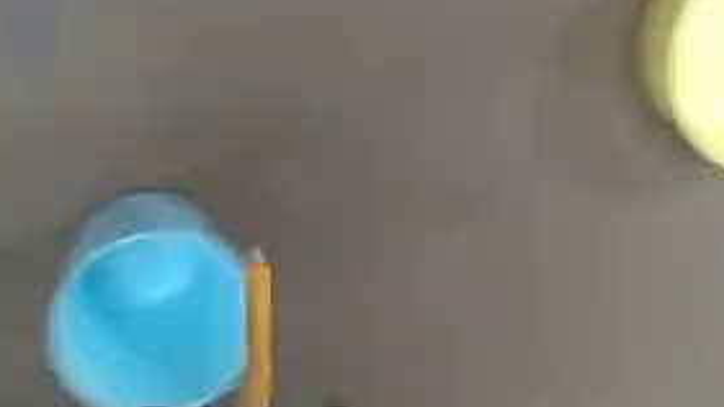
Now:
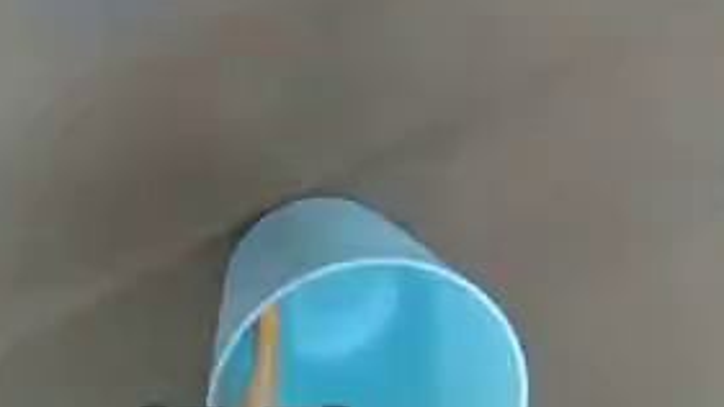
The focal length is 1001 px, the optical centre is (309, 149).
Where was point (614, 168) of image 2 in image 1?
[352, 193]
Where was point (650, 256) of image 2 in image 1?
[376, 256]
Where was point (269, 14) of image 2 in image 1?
[123, 66]
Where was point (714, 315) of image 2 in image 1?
[421, 304]
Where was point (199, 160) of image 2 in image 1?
[67, 158]
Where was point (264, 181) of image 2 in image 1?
[110, 177]
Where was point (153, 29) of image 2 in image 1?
[45, 68]
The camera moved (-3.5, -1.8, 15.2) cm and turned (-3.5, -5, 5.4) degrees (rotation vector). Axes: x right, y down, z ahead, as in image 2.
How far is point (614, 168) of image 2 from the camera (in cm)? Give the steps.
In image 1: (352, 193)
Lens distortion: small
With the camera's turn undone = (352, 193) rotated by (3.5, 5, -5.4) degrees = (441, 124)
Shift in x = 441 - 614 = -173 px
Pixels from centre = 441 - 309 = 132 px
Depth = (focal length × move right - pixels from centre × move ahead) / shift = (1001 × (-3.5) - 132 × 15.2) / (-173) = (-3503.5 - 2006.4) / (-173) = -5509.9 / (-173) = 31.8 cm
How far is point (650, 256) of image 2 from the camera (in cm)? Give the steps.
In image 1: (376, 256)
Lens distortion: small
With the camera's turn undone = (376, 256) rotated by (3.5, 5, -5.4) degrees = (471, 184)
Shift in x = 471 - 650 = -179 px
Pixels from centre = 471 - 309 = 162 px
Depth = (focal length × move right - pixels from centre × move ahead) / shift = (1001 × (-3.5) - 162 × 15.2) / (-179) = (-3503.5 - 2462.4) / (-179) = -5965.9 / (-179) = 33.3 cm
